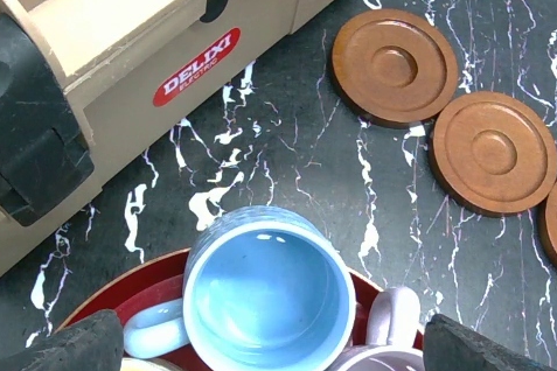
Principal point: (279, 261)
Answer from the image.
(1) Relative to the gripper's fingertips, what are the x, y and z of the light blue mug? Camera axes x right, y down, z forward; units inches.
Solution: (-0.4, 0.6, 7.1)
